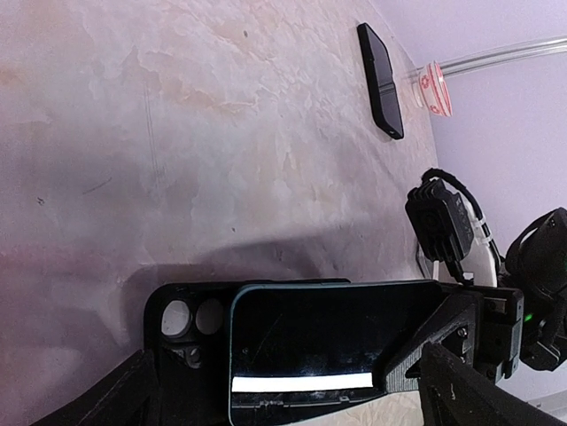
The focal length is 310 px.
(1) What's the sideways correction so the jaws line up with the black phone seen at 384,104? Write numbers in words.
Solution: right eleven centimetres
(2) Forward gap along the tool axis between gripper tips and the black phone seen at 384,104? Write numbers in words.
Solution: twenty-nine centimetres
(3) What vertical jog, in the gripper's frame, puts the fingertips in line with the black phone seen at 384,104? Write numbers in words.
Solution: up five centimetres
